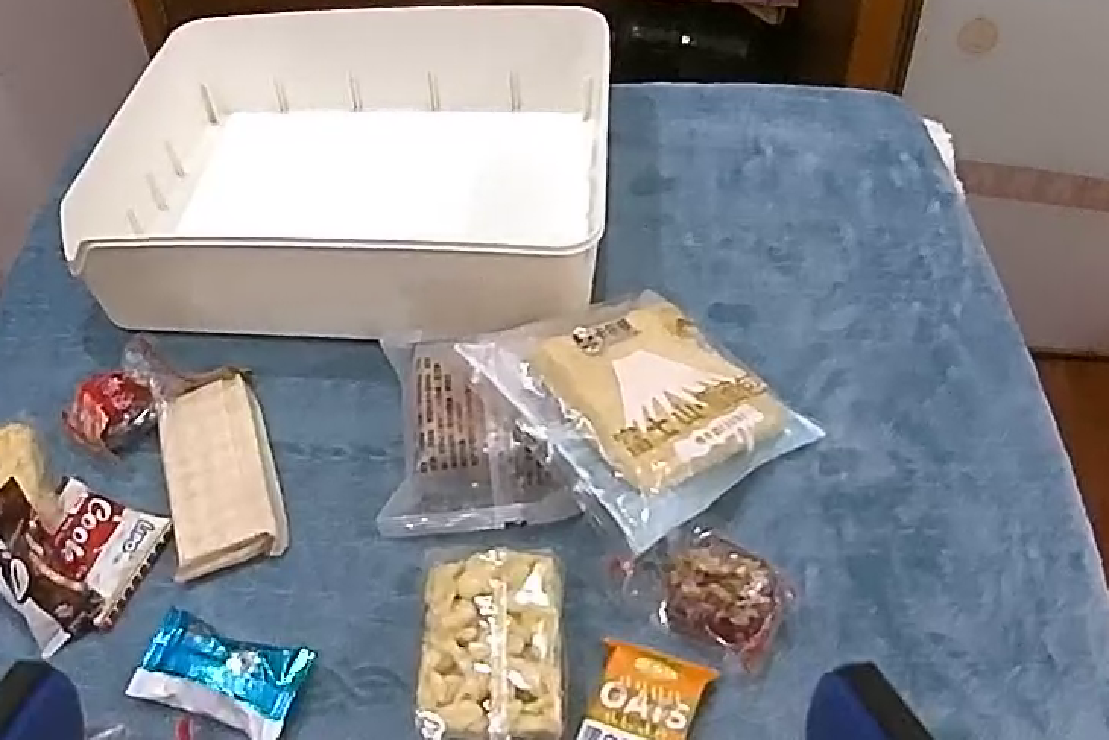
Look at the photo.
In the camera image, the nut bar at [496, 669] is absent from which side of the blue foil packet at [222, 676]: right or left? Return JSON.
Answer: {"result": "left"}
If a crop mistakenly cut the white wafer bar at [222, 487] out of the photo, which half was removed, right or left? Return JSON.
Answer: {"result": "left"}
To slide the nut bar at [496, 669] away from the blue foil packet at [222, 676], which way do I push it, left or right, from the camera's view? Return JSON.
Answer: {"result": "right"}
With columns numbered from the right edge, is the column shift that would bring the brown cookie packet at [55, 555] to the centre negative or positive? Return JSON.
Answer: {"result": "negative"}
Turn this photo 90° to the right: does the white wafer bar at [222, 487] end up below or above the brown cookie packet at [55, 555]? Return JSON.
Answer: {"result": "below"}
